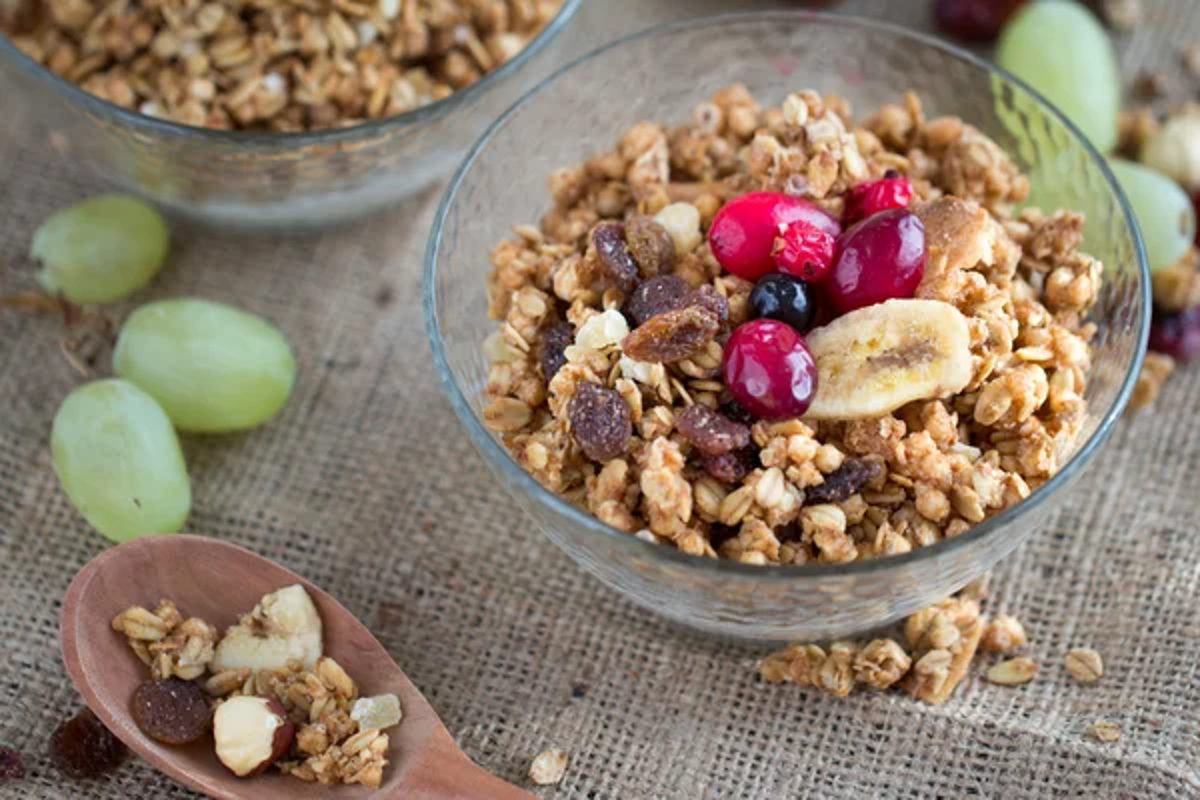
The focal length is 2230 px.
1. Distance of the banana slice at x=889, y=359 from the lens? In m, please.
approximately 0.364 m
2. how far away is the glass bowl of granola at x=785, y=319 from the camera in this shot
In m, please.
approximately 0.372 m
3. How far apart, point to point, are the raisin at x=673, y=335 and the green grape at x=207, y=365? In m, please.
approximately 0.101 m
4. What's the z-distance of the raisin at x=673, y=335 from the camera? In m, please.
approximately 0.366 m
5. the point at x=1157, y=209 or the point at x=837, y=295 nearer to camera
the point at x=837, y=295
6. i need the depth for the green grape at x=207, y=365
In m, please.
approximately 0.419 m
